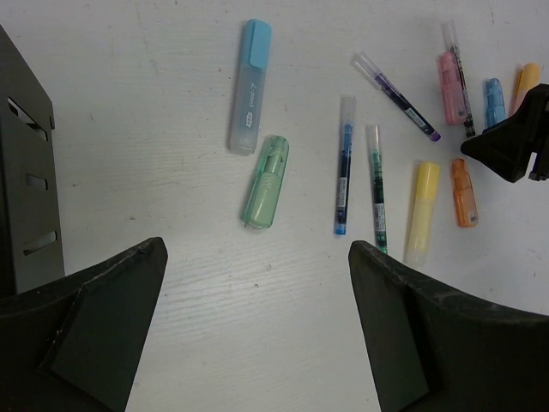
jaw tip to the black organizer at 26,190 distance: 10.8cm
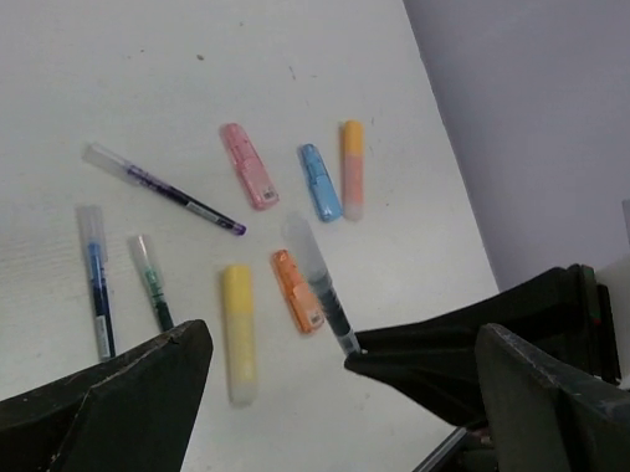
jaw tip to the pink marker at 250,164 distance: 35.0cm
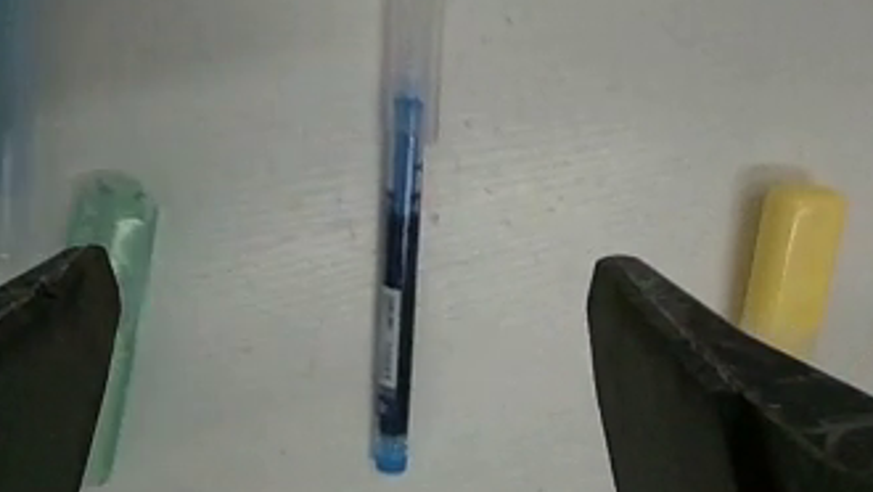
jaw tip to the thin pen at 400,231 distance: 14.0cm
